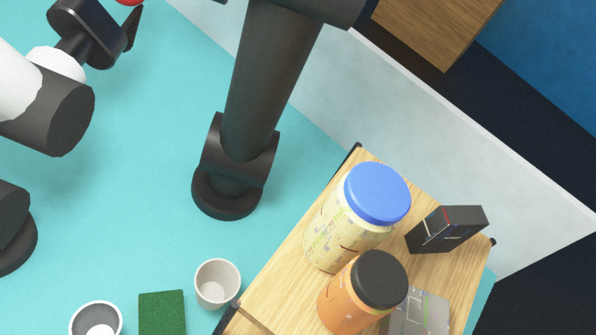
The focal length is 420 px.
**Question:** Say how far the jar seen at (356, 216) is from the box seen at (446, 228). I need it in centimetres. Answer in a sentence.
**Answer:** That's roughly 15.2 centimeters.

**Question:** Tell me: point (451, 122) or the box seen at (446, 228), which is nearer the camera? Answer in a sentence.
**Answer:** The box seen at (446, 228) is the nearer one.

**Question:** How far is the cup seen at (216, 283) from where the picture was taken, in centimetres? Answer in a sentence.
**Answer:** Its depth is about 73.8 centimeters.

**Question:** Between the cup seen at (216, 283) and point (451, 122), how far is it, in centimetres? Tell me briefly.
**Answer:** Just about 52.8 centimeters.

**Question:** Give me the depth of the jar seen at (356, 216). I need it in centimetres. Answer in a sentence.
**Answer:** It's 41.0 centimeters away.

**Question:** Can you tell how far point (129, 213) is from the camera, in centimetres? Answer in a sentence.
**Answer:** It's 76.5 centimeters away.

